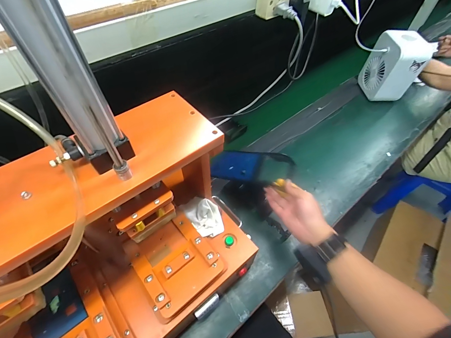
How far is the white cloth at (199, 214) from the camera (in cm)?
45.9
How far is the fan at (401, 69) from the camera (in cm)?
91.2
